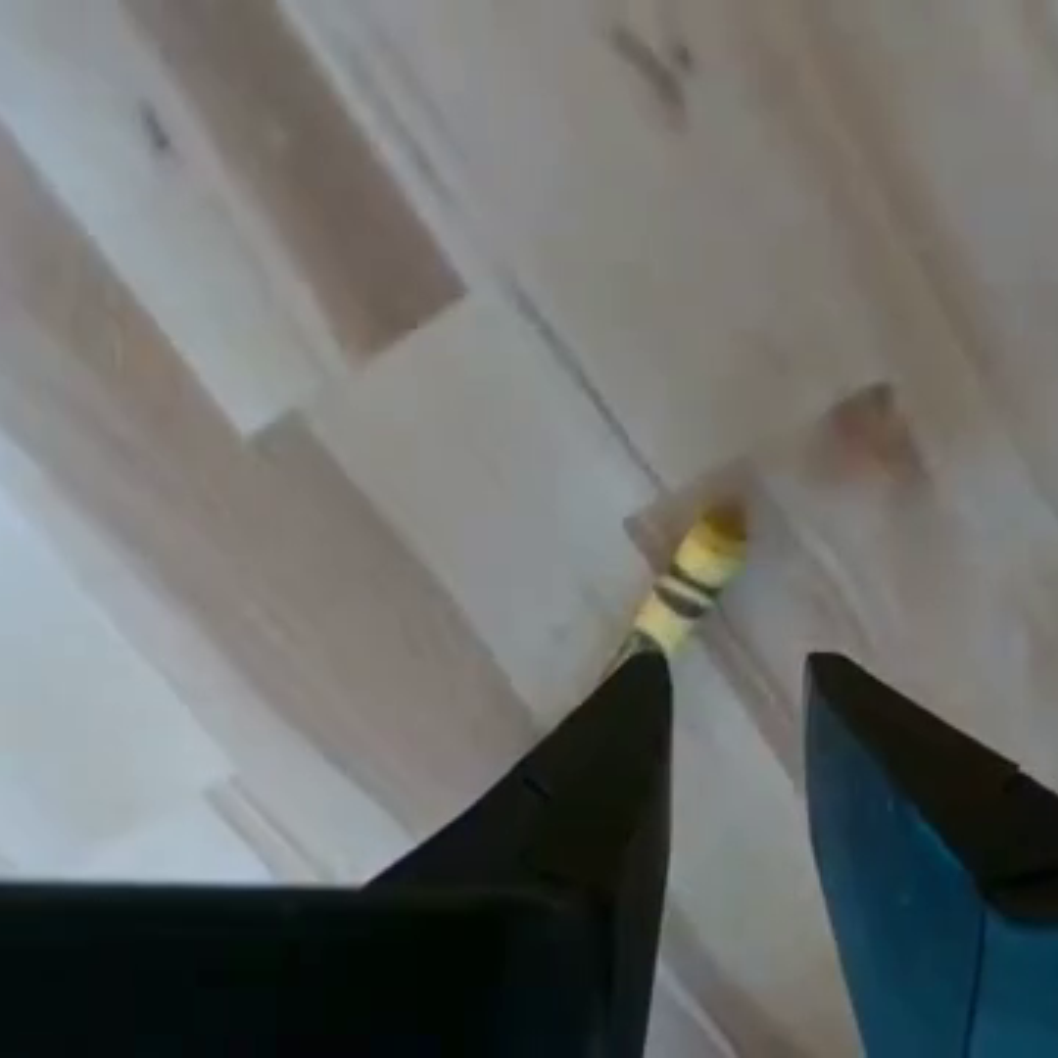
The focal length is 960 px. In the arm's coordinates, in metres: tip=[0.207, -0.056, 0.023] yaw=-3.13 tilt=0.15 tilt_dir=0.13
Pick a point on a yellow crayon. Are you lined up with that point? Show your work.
Yellow crayon: at (689, 577)
Where the gripper would land: (764, 574)
Gap right in the picture ≈ -0.011 m
Gap up in the picture ≈ 0.000 m
Picture right, in the arm's axes = (cos(yaw), sin(yaw)) = (cos(-3.13), sin(-3.13)) = (-1.000, -0.012)
Picture up, in the arm's axes = (-sin(yaw), cos(yaw)) = (0.012, -1.000)
Move = gap right × picture right + gap up × picture up = -0.011 × (-1.000, -0.012) + 0.000 × (0.012, -1.000) = (0.011, 0.000) m
Target = tip + move = (0.207, -0.056) + (0.011, 0.000) = (0.218, -0.056) m
Length of the move = √(0.011² + 0.000²) = 0.011 m
Lined up (within 0.02 m)? 0.011 < 0.02, so yes
